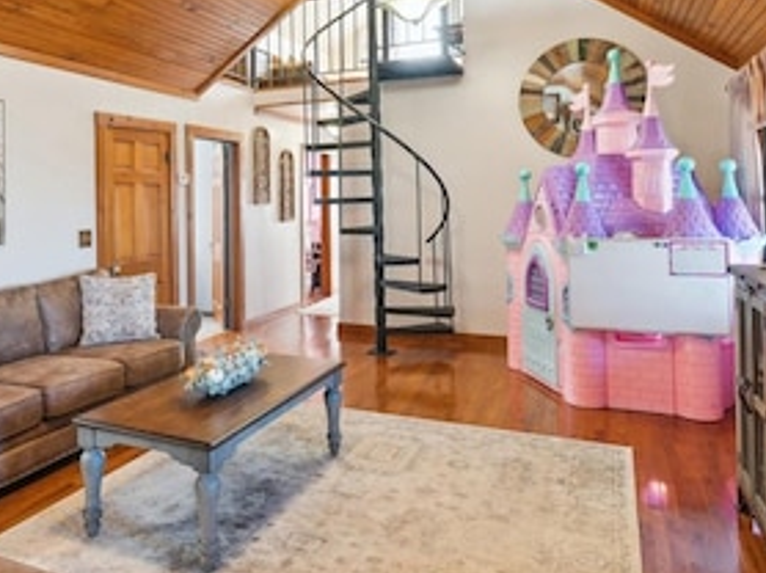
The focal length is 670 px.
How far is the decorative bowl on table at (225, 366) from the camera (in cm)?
291.3
